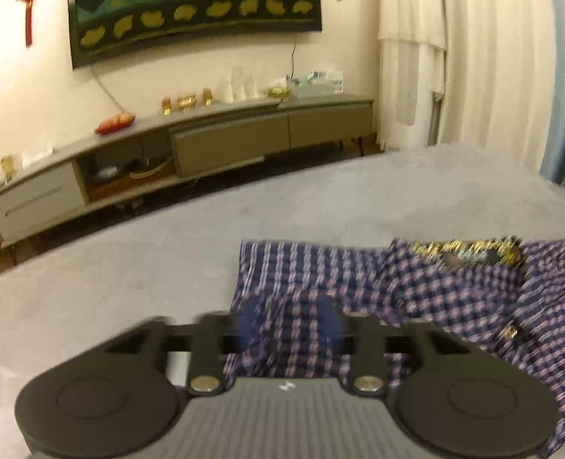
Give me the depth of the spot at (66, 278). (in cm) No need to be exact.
25

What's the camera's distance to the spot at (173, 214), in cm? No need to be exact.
35

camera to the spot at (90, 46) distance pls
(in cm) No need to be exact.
85

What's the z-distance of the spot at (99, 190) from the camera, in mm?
1059

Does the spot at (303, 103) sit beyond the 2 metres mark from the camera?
No

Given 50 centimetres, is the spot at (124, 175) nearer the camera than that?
No

